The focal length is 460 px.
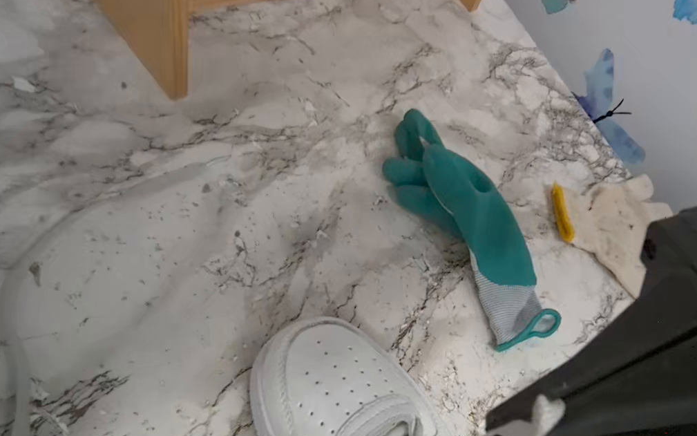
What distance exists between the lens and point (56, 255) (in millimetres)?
297

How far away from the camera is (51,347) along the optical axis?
0.887 ft

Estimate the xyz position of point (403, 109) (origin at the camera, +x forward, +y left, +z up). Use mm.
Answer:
(453, -56, 91)

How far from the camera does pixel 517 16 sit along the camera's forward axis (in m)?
0.660

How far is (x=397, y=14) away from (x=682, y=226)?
16.86 inches

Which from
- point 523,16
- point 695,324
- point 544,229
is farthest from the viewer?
point 523,16

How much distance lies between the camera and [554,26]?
2.035ft

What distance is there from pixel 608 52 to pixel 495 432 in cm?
59.1

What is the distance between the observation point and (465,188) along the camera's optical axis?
0.367 m

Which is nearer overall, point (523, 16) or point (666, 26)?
point (666, 26)

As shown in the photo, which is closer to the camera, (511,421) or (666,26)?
(511,421)

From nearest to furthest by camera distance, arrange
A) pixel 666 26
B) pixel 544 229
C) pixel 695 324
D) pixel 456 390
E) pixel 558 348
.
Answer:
pixel 695 324, pixel 456 390, pixel 558 348, pixel 544 229, pixel 666 26

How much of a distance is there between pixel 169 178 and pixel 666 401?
31.6cm

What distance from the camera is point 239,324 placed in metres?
0.305

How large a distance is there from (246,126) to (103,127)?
0.089m

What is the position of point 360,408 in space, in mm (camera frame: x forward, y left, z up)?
(236, -7, -94)

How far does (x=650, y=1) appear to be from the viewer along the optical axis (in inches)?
20.77

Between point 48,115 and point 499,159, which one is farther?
point 499,159

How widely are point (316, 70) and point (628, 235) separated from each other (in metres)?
0.353

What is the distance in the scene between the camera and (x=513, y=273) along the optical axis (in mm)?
380

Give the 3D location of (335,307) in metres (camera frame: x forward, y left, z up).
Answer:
(0.331, 0.007, -0.061)

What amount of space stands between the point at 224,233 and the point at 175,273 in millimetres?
41

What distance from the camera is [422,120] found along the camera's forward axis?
40.5 centimetres
